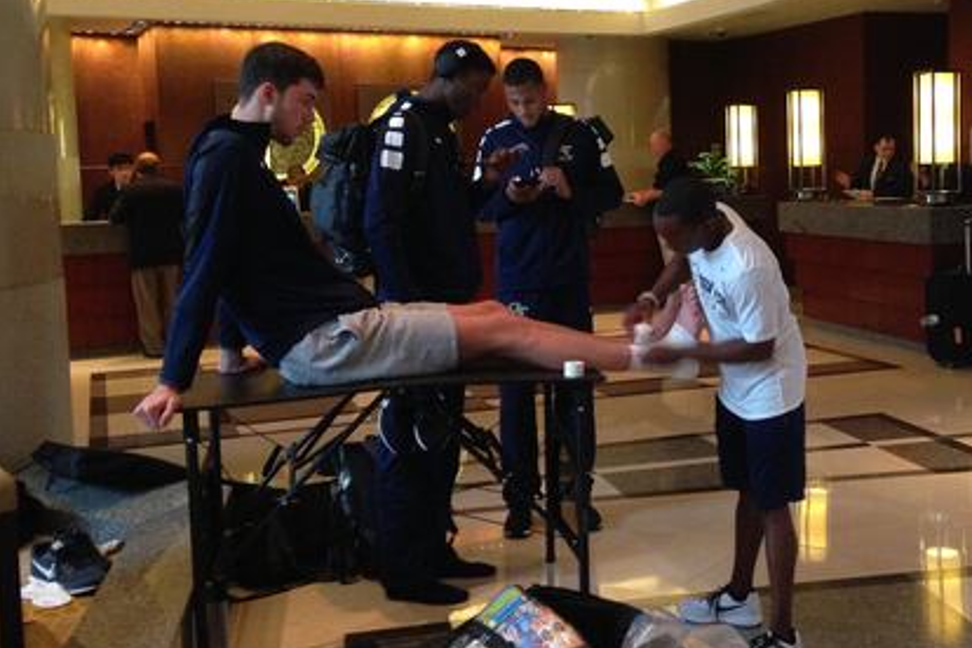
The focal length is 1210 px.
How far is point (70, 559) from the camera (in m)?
3.383
